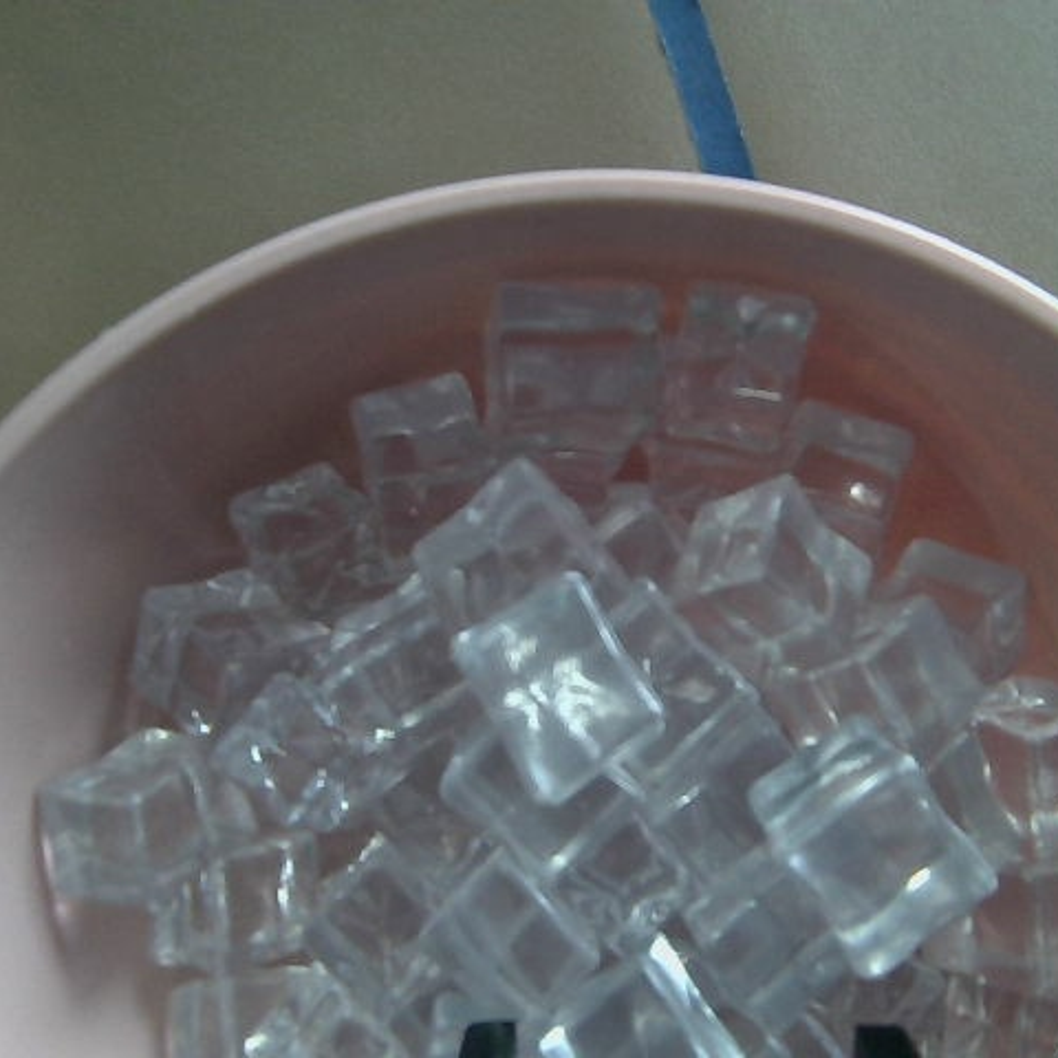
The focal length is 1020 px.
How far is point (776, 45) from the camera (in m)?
0.211
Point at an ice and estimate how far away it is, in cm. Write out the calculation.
Pixel: (133, 821)
Edges: (102, 759), (172, 887)
Span in the image = √((172 - 102)² + (887 - 759)²) = 146 px
Physical span ≈ 2.3 cm
Depth = focal length · physical span / span in the image = 1020 · 2.3 / 146 = 16.1 cm
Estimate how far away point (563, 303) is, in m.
0.146
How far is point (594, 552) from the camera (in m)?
0.159
